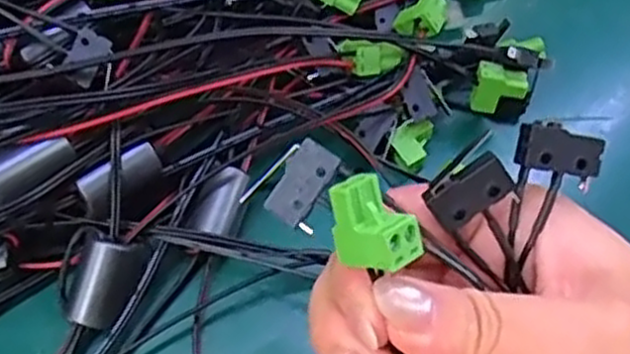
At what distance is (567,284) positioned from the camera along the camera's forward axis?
0.598 feet

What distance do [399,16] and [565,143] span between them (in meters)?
0.131

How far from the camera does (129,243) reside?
247 mm

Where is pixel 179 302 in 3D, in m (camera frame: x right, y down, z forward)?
(-0.046, 0.043, 0.260)

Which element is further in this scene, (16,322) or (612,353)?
(16,322)

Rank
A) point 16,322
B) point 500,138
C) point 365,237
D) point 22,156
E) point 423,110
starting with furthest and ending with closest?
point 500,138 > point 423,110 > point 16,322 > point 22,156 > point 365,237

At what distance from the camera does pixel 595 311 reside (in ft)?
0.540

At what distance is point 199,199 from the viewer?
0.264 metres

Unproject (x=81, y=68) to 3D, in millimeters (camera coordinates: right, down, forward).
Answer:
(-69, -32, 227)

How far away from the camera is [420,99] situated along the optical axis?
280 millimetres

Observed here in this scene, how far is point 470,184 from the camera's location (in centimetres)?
17.6

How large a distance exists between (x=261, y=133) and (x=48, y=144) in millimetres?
74

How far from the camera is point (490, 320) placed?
0.165m

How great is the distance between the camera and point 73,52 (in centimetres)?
22.8

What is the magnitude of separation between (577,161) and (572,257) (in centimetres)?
2.3

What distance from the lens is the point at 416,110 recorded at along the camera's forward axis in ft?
0.919

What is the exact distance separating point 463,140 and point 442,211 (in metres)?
0.139

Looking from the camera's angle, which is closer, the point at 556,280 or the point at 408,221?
the point at 408,221

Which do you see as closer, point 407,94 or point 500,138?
point 407,94

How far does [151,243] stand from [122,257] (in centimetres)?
1.2

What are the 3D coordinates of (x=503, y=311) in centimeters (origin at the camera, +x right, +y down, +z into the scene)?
(4.1, 2.9, 16.6)

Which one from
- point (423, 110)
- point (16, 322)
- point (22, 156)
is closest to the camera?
point (22, 156)

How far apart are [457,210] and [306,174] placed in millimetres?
36
